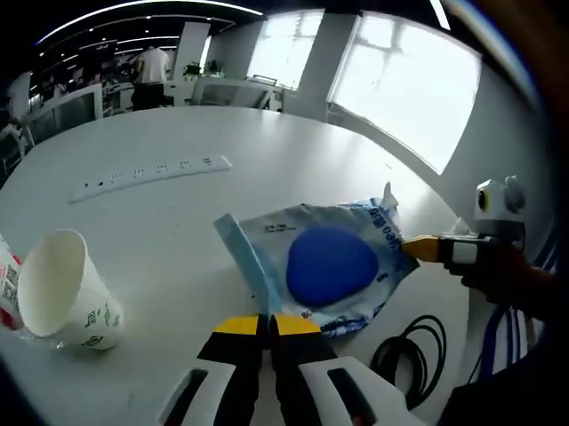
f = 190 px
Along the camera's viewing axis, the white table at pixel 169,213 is nine inches out.
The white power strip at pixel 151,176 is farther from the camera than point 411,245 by three inches.
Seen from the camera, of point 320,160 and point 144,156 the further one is point 320,160.
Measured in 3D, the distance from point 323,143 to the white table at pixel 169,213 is nineteen inches.
